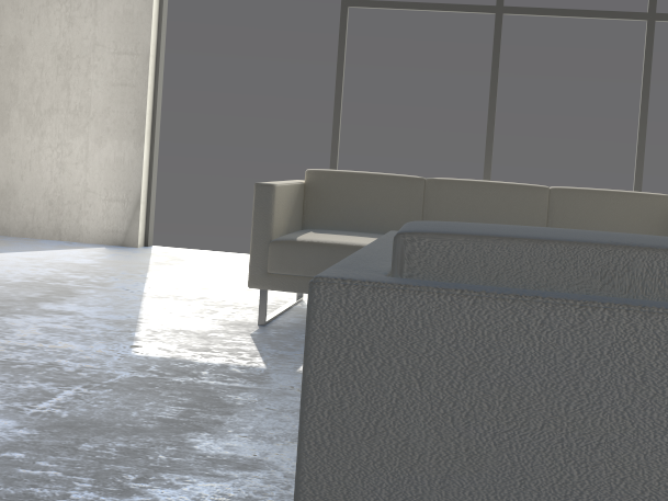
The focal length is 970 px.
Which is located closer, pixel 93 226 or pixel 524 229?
pixel 524 229

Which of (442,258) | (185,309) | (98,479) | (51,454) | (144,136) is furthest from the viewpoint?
(144,136)

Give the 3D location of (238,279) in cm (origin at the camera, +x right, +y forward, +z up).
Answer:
(-53, 544, -16)

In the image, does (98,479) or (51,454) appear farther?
(51,454)

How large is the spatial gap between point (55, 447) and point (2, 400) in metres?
0.45

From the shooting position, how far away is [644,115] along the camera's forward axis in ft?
20.2

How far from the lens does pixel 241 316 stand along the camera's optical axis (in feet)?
14.0

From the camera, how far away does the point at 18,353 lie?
10.7ft

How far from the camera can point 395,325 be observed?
43.8 inches

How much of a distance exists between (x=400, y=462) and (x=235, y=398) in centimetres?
181

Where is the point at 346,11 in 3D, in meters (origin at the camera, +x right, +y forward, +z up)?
(0.08, 6.41, 1.60)

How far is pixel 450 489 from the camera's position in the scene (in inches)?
44.0

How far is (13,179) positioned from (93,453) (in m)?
4.83

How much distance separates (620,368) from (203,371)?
89.2 inches

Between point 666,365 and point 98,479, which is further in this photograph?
point 98,479

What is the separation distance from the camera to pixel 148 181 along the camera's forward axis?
6703 mm

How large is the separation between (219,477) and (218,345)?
1427mm

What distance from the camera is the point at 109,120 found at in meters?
6.60

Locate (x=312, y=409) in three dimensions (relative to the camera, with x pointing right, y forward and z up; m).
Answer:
(-0.03, 1.14, -0.18)

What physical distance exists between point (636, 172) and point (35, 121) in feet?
13.3

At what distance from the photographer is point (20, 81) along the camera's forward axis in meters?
6.68

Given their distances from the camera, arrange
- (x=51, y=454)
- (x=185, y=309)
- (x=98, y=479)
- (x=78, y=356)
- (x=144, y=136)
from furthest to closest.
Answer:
(x=144, y=136), (x=185, y=309), (x=78, y=356), (x=51, y=454), (x=98, y=479)

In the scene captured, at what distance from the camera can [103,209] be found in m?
6.66
